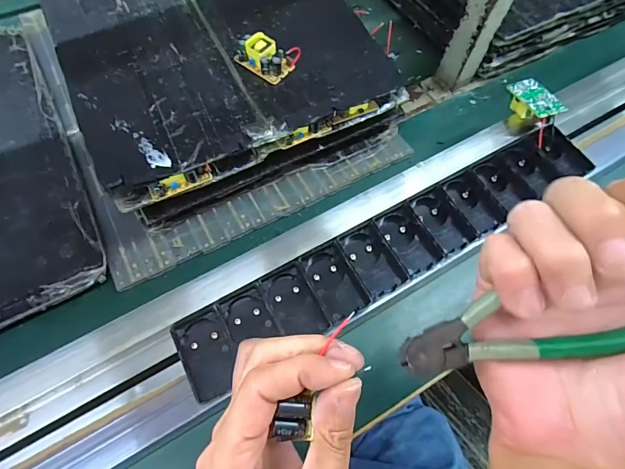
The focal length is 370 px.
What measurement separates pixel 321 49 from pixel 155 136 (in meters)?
0.22

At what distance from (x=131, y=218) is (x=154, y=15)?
0.843 feet

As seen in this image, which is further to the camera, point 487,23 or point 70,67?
point 487,23

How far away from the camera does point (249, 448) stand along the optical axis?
0.18 metres

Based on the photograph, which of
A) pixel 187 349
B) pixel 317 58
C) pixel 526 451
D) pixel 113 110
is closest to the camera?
pixel 526 451

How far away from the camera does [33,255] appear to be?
0.40 m

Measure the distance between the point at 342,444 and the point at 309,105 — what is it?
0.33m

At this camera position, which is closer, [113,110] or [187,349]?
[187,349]

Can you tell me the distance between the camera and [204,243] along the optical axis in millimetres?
422

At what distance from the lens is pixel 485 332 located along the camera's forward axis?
186 millimetres

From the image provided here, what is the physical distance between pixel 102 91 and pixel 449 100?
0.46 m

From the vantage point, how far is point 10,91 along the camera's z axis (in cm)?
49.8

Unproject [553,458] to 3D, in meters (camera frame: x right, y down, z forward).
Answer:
(0.110, 0.102, 0.168)

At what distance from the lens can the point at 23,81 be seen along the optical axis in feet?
1.68

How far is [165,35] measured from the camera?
43.8 centimetres

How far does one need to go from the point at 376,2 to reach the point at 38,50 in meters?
0.56

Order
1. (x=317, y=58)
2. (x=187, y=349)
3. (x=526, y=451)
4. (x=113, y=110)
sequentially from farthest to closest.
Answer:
(x=317, y=58), (x=113, y=110), (x=187, y=349), (x=526, y=451)

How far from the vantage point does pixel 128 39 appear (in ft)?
1.43

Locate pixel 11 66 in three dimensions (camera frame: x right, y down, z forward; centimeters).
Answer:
(-43.2, -24.0, 51.7)

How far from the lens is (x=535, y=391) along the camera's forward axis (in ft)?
0.56

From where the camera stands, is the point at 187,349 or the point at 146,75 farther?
the point at 146,75

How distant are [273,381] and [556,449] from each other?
0.13 m

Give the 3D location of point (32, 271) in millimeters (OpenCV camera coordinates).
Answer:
(-303, 40, 390)
